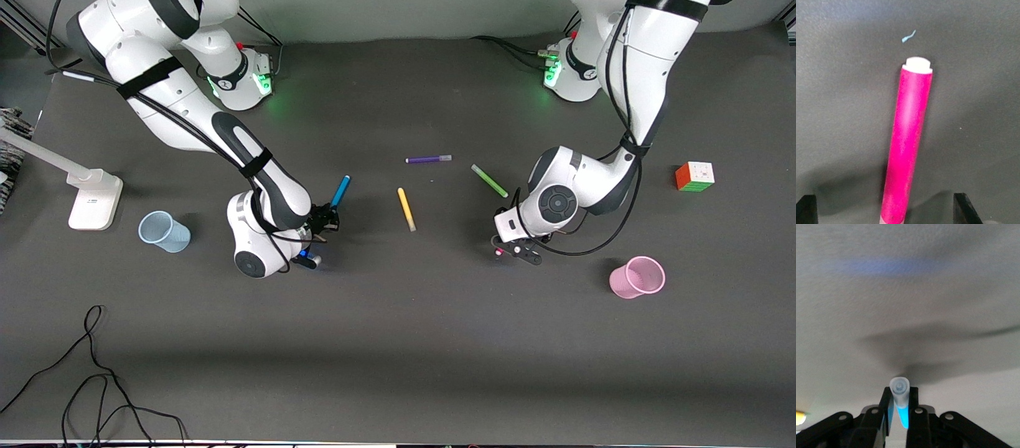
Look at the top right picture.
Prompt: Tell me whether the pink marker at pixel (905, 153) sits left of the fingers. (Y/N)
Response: N.

